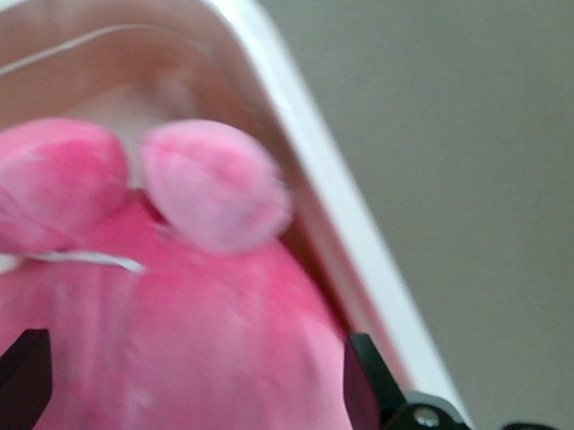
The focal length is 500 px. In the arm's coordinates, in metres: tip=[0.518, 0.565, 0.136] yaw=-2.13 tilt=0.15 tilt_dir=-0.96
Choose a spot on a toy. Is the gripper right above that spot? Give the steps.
Toy: at (169, 329)
Going straight down, the gripper lands at: (202, 332)
Gap right in the image ~ -0.012 m
Gap up in the image ~ 0.001 m
Image right, in the arm's axes = (cos(yaw), sin(yaw)) = (cos(-2.13), sin(-2.13)) = (-0.531, -0.848)
Image up, in the arm's axes = (-sin(yaw), cos(yaw)) = (0.848, -0.531)
Move = gap right * image right + gap up * image up = -0.012 * (-0.531, -0.848) + 0.001 * (0.848, -0.531) = (0.007, 0.010) m
Target = tip + move = (0.518, 0.565) + (0.007, 0.010) = (0.525, 0.575) m
Distance to move = sqrt(0.007**2 + 0.010**2) = 0.012 m
Lined up (within 0.02 m)? 0.012 < 0.02, so yes
